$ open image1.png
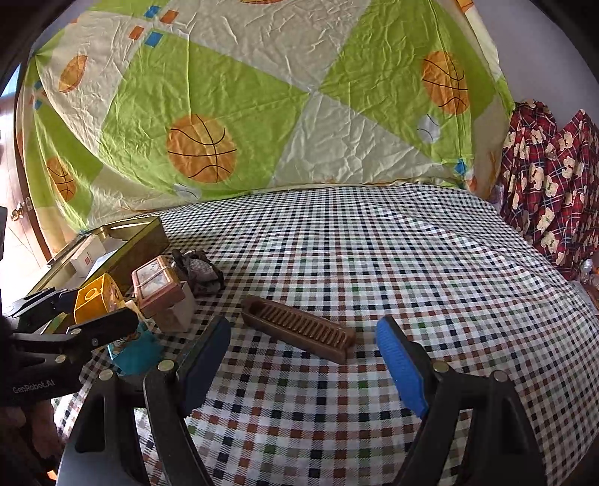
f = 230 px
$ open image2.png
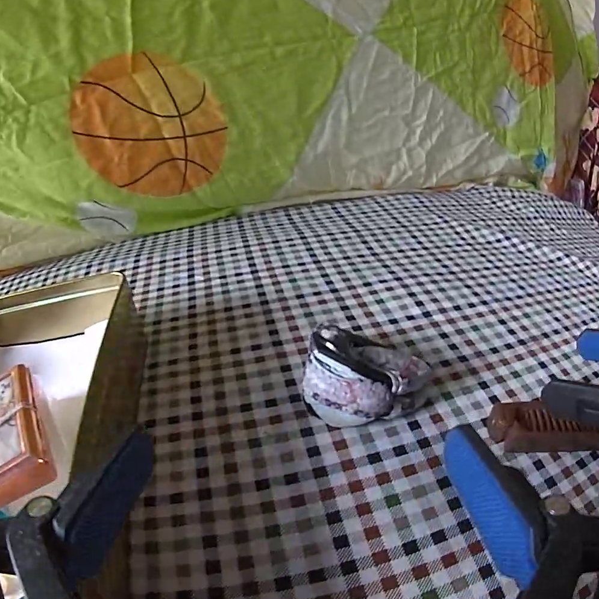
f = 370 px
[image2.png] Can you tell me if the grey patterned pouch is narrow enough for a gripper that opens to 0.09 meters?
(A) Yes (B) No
A
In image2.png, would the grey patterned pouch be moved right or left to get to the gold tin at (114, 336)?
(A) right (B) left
B
